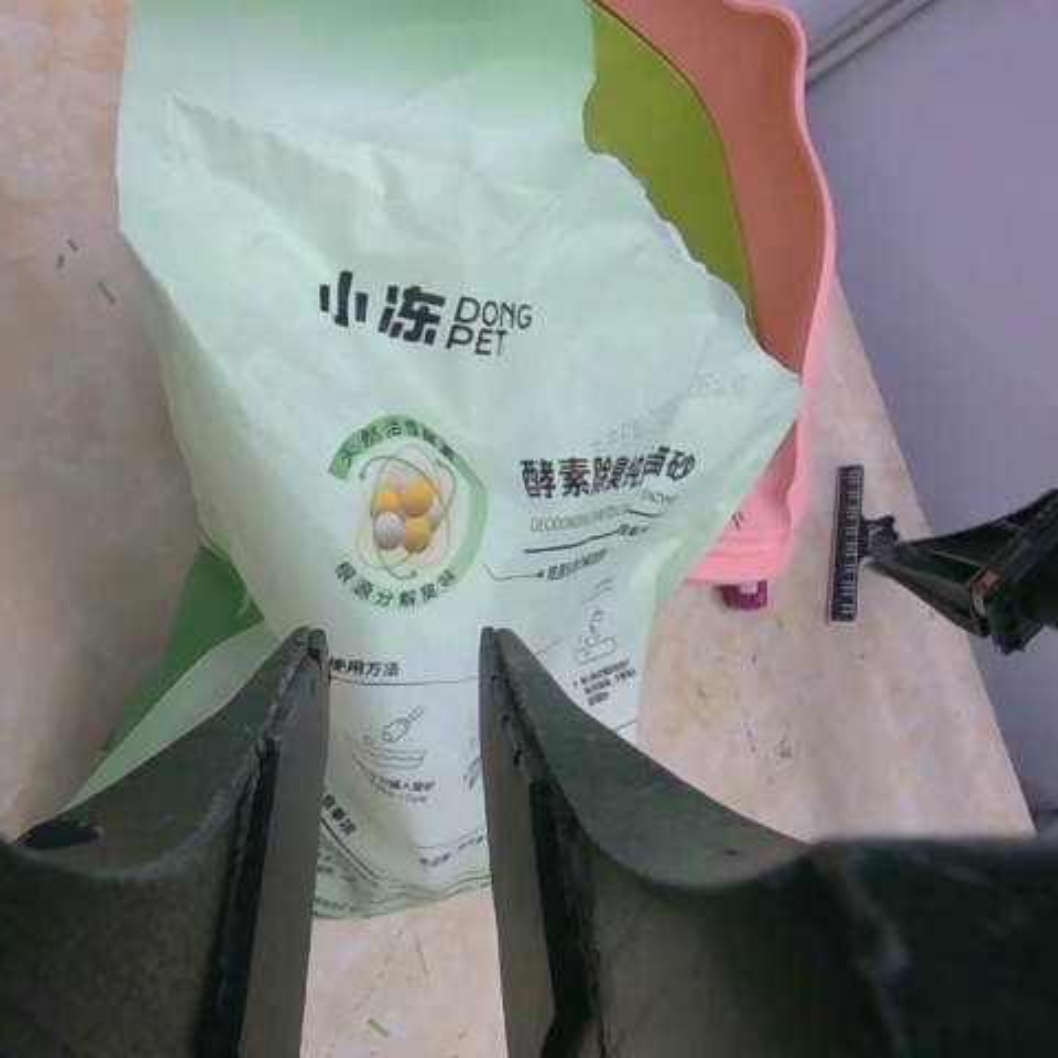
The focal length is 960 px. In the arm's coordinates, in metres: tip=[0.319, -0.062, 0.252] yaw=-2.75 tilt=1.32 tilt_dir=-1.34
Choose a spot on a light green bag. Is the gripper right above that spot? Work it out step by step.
Light green bag: pixel (481, 397)
Going straight down, the gripper lands at: (37, 810)
Gap right in the picture ≈ 0.055 m
Gap up in the picture ≈ 0.089 m
Picture right, in the arm's axes = (cos(yaw), sin(yaw)) = (cos(-2.75), sin(-2.75)) = (-0.924, -0.382)
Picture up, in the arm's axes = (-sin(yaw), cos(yaw)) = (0.382, -0.924)
Move = gap right × picture right + gap up × picture up = 0.055 × (-0.924, -0.382) + 0.089 × (0.382, -0.924) = (-0.017, -0.103) m
New position = tip + move = (0.319, -0.062) + (-0.017, -0.103) = (0.302, -0.165) m
Distance to move = √((-0.017)² + (-0.103)²) = 0.104 m
Lined up (within 0.02 m)? 0.104 ≥ 0.02, so no
